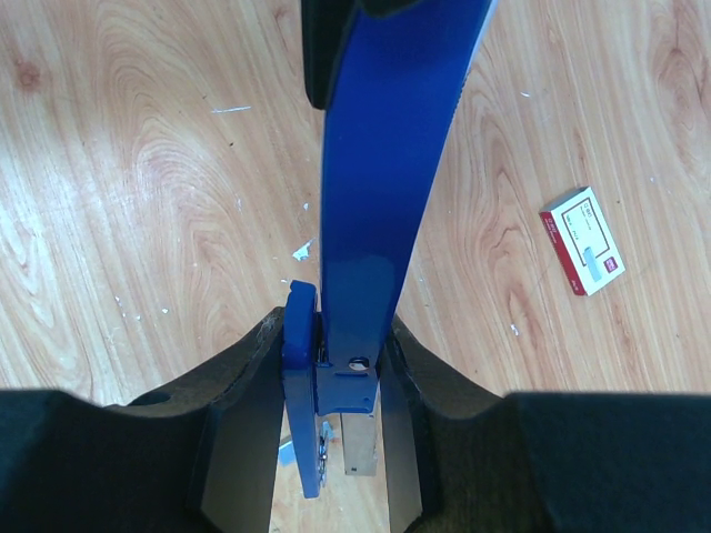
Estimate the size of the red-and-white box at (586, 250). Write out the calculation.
True size ≈ 7.1 cm
Opposite edges: (563, 196), (602, 286)
Size in pixels = √((602 − 563)² + (286 − 196)²) = 98 px
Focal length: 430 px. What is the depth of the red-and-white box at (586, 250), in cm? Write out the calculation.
Depth = focal length × true size ÷ size in pixels = 430 × 7.1 ÷ 98 = 31.2 cm
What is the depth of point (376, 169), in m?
0.067
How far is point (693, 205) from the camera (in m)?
0.342
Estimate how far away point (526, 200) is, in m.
0.304
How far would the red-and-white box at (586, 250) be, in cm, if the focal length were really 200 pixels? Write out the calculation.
Depth = focal length × true size ÷ size in pixels = 200 × 7.1 ÷ 98 = 14.5 cm
